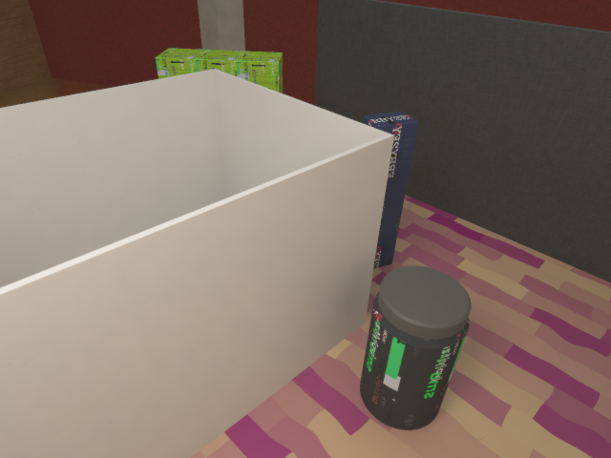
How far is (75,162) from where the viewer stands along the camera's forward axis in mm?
431

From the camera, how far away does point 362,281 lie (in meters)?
0.422

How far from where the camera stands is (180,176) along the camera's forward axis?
1.724ft

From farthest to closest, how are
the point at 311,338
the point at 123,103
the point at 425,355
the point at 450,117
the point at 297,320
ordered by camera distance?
the point at 450,117 > the point at 123,103 > the point at 311,338 > the point at 297,320 > the point at 425,355

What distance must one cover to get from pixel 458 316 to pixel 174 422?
21.9cm

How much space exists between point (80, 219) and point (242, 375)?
259 mm

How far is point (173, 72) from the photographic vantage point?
595 mm

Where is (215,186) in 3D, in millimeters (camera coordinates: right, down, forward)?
(-121, -57, 570)

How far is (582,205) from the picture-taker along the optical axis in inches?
27.35

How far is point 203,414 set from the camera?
13.04 inches

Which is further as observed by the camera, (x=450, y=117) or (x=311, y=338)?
(x=450, y=117)

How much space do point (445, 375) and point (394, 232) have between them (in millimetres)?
224

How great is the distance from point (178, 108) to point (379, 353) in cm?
34.5

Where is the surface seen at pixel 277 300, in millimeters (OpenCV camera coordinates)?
(-22, 56, 333)

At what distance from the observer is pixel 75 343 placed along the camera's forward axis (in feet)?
0.727

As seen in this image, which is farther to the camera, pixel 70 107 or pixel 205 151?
pixel 205 151

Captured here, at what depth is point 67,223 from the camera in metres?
0.452
